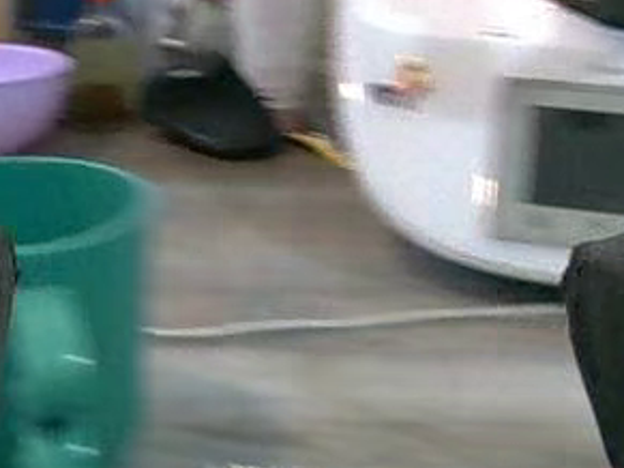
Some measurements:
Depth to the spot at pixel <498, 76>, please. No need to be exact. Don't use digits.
Four hundred forty-nine millimetres.
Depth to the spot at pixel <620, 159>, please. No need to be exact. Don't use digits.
Four hundred twenty-six millimetres.
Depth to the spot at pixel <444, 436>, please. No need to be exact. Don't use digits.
Three hundred twenty millimetres.
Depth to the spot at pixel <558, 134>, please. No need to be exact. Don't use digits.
Four hundred thirty-four millimetres.
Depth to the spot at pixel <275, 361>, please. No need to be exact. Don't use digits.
Three hundred sixty-two millimetres.
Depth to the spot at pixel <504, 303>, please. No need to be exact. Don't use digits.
Four hundred twenty-seven millimetres.
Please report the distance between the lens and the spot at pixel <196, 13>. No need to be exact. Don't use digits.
Six hundred fifty-five millimetres.
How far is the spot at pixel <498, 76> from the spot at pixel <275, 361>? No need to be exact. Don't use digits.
One hundred ninety-one millimetres.
